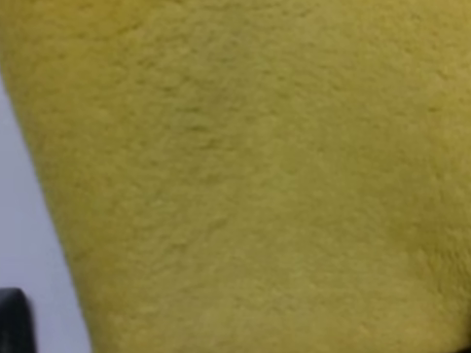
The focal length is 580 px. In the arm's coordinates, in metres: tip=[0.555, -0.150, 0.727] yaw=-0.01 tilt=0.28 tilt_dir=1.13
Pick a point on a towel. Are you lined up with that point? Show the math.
Towel: at (285, 137)
Spot straight below the gripper: (253, 330)
Error right in the picture ≈ 0.006 m
Error up in the picture ≈ 0.040 m
Picture right, in the arm's axes = (cos(yaw), sin(yaw)) = (cos(-0.01), sin(-0.01)) = (1.000, -0.010)
Picture up, in the arm's axes = (-sin(yaw), cos(yaw)) = (0.010, 1.000)
Move = error right × picture right + error up × picture up = 0.006 × (1.000, -0.010) + 0.040 × (0.010, 1.000) = (0.006, 0.040) m
Target = tip + move = (0.555, -0.150) + (0.006, 0.040) = (0.561, -0.110) m
Distance to move = √(0.006² + 0.040²) = 0.040 m
Lined up (within 0.02 m)? 0.040 ≥ 0.02, so no
